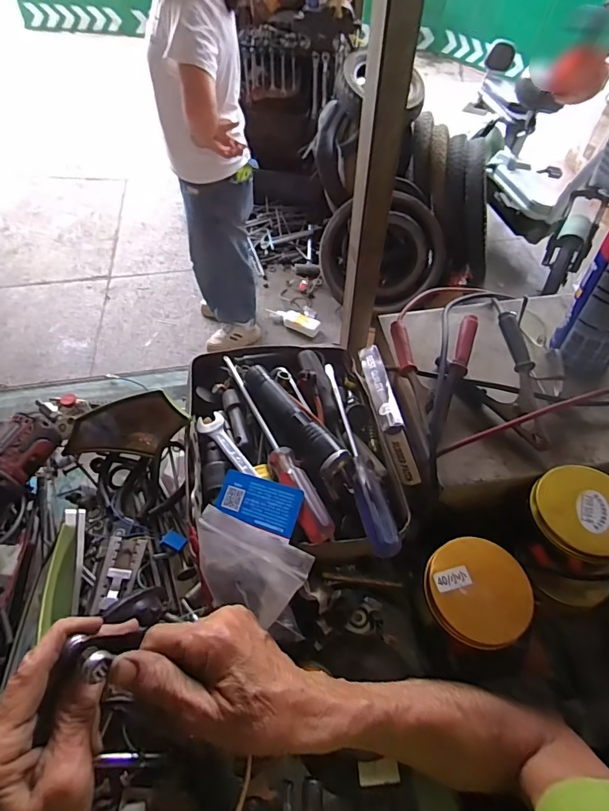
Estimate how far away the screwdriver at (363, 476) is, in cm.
43.9
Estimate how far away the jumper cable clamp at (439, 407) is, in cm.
44.2
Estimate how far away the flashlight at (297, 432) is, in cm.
44.0
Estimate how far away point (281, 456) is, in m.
0.42
